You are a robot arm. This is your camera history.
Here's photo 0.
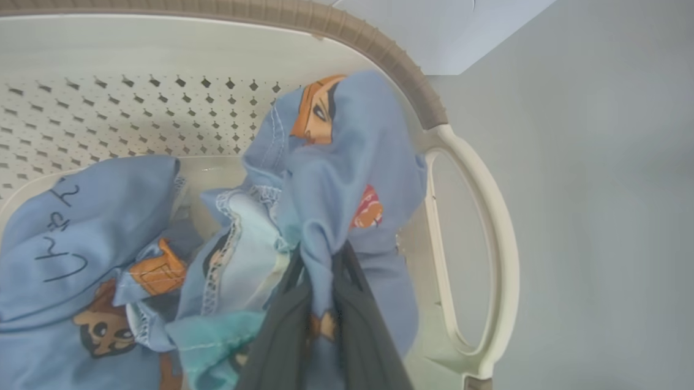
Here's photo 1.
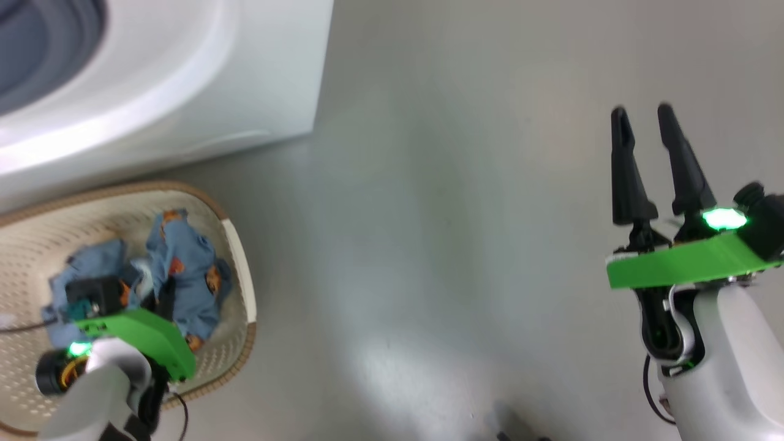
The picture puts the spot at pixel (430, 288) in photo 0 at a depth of 15.2 cm.
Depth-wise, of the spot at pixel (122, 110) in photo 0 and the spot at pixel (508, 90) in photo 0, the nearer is the spot at pixel (122, 110) in photo 0.
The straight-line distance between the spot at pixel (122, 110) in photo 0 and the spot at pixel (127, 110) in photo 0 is 0.2 cm.
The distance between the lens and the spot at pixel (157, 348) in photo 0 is 15.3 cm.
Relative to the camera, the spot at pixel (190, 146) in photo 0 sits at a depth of 20.3 cm.
